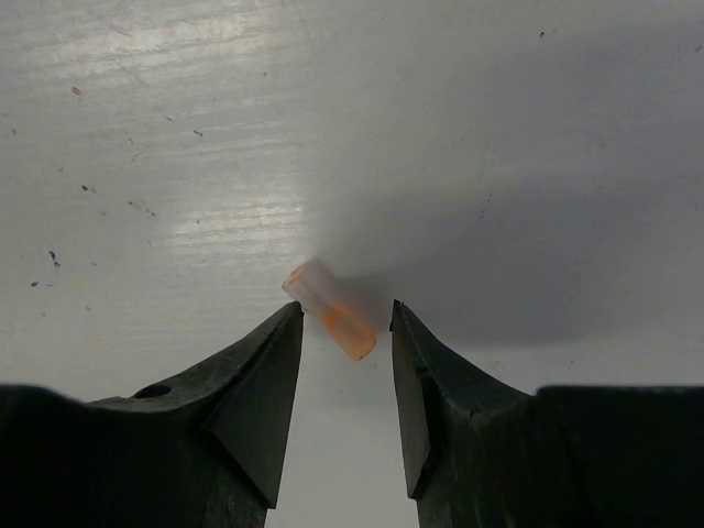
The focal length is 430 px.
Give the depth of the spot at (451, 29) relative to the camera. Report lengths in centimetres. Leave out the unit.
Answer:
12
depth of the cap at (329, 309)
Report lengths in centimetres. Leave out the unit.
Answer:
16
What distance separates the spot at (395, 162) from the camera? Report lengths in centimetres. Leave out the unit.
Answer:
14
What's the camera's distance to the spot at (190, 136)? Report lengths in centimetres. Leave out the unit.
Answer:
14
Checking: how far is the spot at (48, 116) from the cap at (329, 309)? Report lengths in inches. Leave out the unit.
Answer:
4
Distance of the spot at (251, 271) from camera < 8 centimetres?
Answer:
Nope
